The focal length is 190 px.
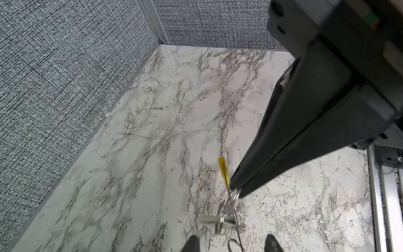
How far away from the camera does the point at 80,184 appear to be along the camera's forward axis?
513 mm

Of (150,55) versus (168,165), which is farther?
(150,55)

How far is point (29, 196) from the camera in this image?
518mm

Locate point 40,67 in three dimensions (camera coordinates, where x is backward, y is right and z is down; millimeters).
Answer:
(-523, -376, -125)

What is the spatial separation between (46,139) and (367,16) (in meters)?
0.66

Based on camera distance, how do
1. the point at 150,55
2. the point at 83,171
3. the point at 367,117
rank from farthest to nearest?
the point at 150,55 → the point at 83,171 → the point at 367,117

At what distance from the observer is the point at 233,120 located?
1.622ft

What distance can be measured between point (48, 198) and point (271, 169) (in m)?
0.60

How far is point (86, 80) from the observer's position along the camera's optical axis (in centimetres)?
61.5

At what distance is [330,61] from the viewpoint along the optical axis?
0.227 feet

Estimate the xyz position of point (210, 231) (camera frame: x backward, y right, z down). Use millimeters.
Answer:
(-360, 19, 195)

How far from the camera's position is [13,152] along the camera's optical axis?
0.49 metres

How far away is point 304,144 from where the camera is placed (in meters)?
0.08

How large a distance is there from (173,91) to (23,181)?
1.367 feet

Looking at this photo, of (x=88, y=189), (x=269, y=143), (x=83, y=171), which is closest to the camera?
(x=269, y=143)

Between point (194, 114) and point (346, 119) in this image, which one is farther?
point (194, 114)

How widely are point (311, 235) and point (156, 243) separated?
0.30 meters

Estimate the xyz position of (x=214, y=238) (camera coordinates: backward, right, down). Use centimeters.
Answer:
(-35.0, 2.7, 20.4)

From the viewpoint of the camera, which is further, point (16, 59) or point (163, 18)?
point (163, 18)

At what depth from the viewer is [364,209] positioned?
29.8 centimetres

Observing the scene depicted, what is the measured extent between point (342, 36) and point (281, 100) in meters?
0.03

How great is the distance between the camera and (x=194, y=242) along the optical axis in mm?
90

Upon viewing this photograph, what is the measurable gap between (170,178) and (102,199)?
16.5 centimetres
